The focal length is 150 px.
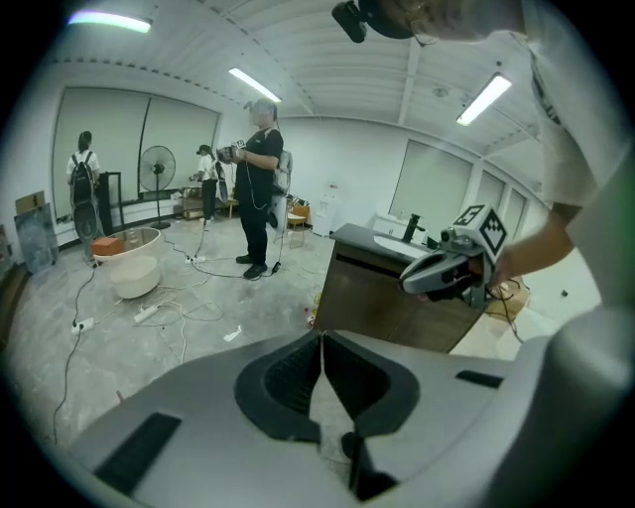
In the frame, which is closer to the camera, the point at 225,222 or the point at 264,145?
the point at 264,145

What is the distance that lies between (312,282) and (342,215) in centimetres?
231.0

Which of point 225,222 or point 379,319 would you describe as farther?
point 225,222

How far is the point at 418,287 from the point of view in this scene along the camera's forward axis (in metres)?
0.19

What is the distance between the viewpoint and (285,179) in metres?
1.33

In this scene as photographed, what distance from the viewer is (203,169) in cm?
218.3

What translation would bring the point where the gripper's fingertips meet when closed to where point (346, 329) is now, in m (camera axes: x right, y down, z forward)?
(0.123, 0.341, 0.615)

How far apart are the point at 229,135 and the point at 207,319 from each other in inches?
174.75

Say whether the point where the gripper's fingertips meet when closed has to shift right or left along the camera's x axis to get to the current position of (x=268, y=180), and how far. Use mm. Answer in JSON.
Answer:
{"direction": "left", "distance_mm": 462}

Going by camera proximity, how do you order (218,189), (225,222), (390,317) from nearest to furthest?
1. (390,317)
2. (218,189)
3. (225,222)

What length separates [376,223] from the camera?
109.93 inches

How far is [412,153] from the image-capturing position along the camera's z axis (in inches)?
100.82

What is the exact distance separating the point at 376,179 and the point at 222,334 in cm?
360.7

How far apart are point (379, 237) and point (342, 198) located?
9.218ft

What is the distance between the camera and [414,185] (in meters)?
2.77

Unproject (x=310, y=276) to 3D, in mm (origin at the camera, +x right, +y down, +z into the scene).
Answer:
(-137, 259, 1737)

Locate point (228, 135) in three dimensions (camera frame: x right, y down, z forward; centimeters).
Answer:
(-241.9, -310.3, 289.8)

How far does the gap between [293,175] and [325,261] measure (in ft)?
8.68

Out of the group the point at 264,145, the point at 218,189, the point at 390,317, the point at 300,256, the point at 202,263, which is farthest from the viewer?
the point at 218,189

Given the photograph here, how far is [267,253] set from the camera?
2011mm

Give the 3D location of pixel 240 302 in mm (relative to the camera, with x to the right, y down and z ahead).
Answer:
(-664, 392, 1107)

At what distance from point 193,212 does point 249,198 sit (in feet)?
8.64

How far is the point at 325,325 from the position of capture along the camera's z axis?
75.9 centimetres

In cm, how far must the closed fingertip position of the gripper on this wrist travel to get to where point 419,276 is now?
15.3

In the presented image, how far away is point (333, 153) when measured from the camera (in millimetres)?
3071

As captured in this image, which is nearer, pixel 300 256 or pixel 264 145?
pixel 264 145

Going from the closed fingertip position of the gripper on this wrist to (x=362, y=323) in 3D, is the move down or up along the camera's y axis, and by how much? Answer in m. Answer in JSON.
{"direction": "down", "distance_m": 0.290}
